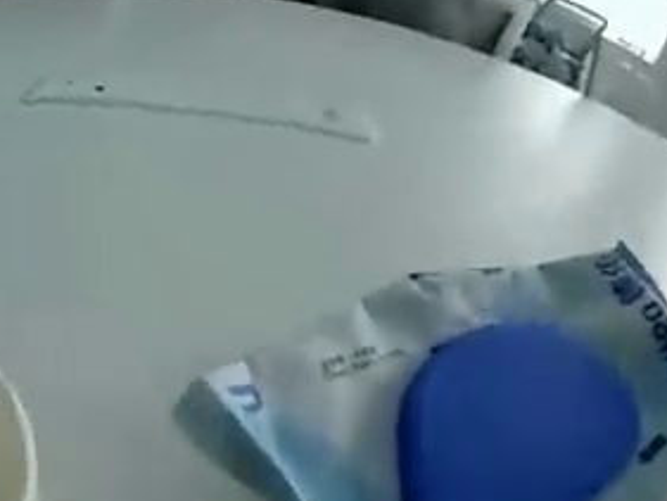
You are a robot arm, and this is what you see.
The depth gap between the surface at (312,381) and the farther surface at (575,112) is 46 centimetres.
The bag located at (504,442) is at a depth of 14 centimetres.
The surface at (478,153) is farther from the camera than the surface at (573,480) by 27 centimetres.
Along the camera's viewing axis, the surface at (321,274) is 25 centimetres out.
